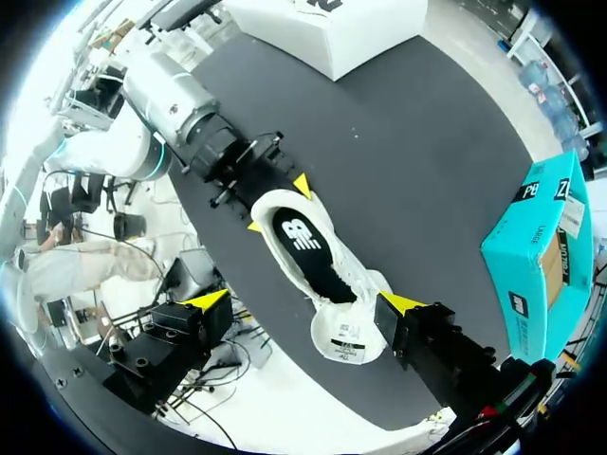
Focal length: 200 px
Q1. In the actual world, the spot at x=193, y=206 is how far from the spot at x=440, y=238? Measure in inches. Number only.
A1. 18.6

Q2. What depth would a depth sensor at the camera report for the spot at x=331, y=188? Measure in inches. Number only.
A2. 12.4

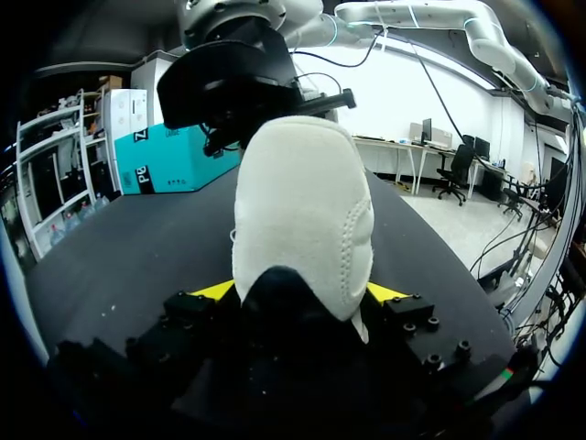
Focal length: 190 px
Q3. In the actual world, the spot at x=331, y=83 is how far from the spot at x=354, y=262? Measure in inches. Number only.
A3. 128.3

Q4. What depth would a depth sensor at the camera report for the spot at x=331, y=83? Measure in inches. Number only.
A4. 98.9

